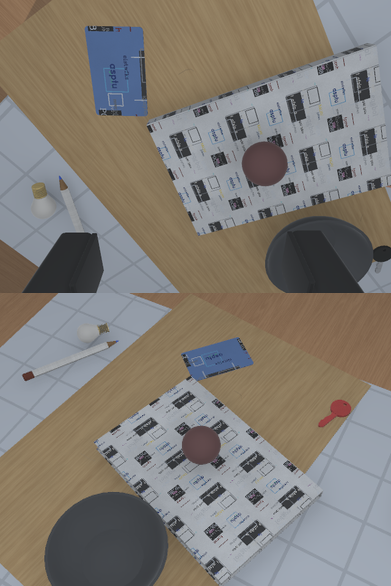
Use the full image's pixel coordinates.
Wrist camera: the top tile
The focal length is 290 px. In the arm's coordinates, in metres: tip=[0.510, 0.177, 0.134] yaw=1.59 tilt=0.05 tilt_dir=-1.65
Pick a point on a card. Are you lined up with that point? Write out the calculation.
Card: pixel (117, 69)
Spot straight below the gripper: (202, 88)
Gap right in the image: about -0.083 m
Gap up in the image: about 0.018 m
Image right, in the arm's axes = (cos(yaw), sin(yaw)) = (cos(1.59), sin(1.59)) = (-0.019, 1.000)
Image up, in the arm's axes = (-sin(yaw), cos(yaw)) = (-1.000, -0.019)
Move = gap right * image right + gap up * image up = -0.083 * (-0.019, 1.000) + 0.018 * (-1.000, -0.019) = (-0.016, -0.083) m
Target = tip + move = (0.510, 0.177) + (-0.016, -0.083) = (0.494, 0.094) m
Distance to move = sqrt((-0.016)^2 + (-0.083)^2) = 0.085 m
Lined up (within 0.02 m)? 0.085 >= 0.02, so no
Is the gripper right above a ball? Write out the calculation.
Ball: pixel (264, 163)
Spot straight below the gripper: (202, 88)
Gap right in the image: about 0.056 m
Gap up in the image: about -0.054 m
Image right, in the arm's axes = (cos(yaw), sin(yaw)) = (cos(1.59), sin(1.59)) = (-0.019, 1.000)
Image up, in the arm's axes = (-sin(yaw), cos(yaw)) = (-1.000, -0.019)
Move = gap right * image right + gap up * image up = 0.056 * (-0.019, 1.000) + (-0.054) * (-1.000, -0.019) = (0.053, 0.057) m
Target = tip + move = (0.510, 0.177) + (0.053, 0.057) = (0.563, 0.234) m
Distance to move = sqrt(0.053^2 + 0.057^2) = 0.078 m
Lined up (within 0.02 m)? 0.078 >= 0.02, so no
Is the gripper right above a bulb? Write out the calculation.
Bulb: pixel (42, 202)
Spot straight below the gripper: (202, 88)
Gap right in the image: about -0.180 m
Gap up in the image: about -0.127 m
Image right, in the arm's axes = (cos(yaw), sin(yaw)) = (cos(1.59), sin(1.59)) = (-0.019, 1.000)
Image up, in the arm's axes = (-sin(yaw), cos(yaw)) = (-1.000, -0.019)
Move = gap right * image right + gap up * image up = -0.180 * (-0.019, 1.000) + (-0.127) * (-1.000, -0.019) = (0.130, -0.178) m
Target = tip + move = (0.510, 0.177) + (0.130, -0.178) = (0.640, -0.001) m
Distance to move = sqrt(0.130^2 + (-0.178)^2) = 0.220 m
Lined up (within 0.02 m)? 0.220 >= 0.02, so no
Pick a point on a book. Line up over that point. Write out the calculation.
Book: pixel (292, 116)
Spot straight below the gripper: (202, 88)
Gap right in the image: about 0.088 m
Gap up in the image: about -0.023 m
Image right, in the arm's axes = (cos(yaw), sin(yaw)) = (cos(1.59), sin(1.59)) = (-0.019, 1.000)
Image up, in the arm's axes = (-sin(yaw), cos(yaw)) = (-1.000, -0.019)
Move = gap right * image right + gap up * image up = 0.088 * (-0.019, 1.000) + (-0.023) * (-1.000, -0.019) = (0.021, 0.088) m
Target = tip + move = (0.510, 0.177) + (0.021, 0.088) = (0.531, 0.265) m
Distance to move = sqrt(0.021^2 + 0.088^2) = 0.090 m
Lined up before moving (within 0.02 m)? 0.090 >= 0.02, so no
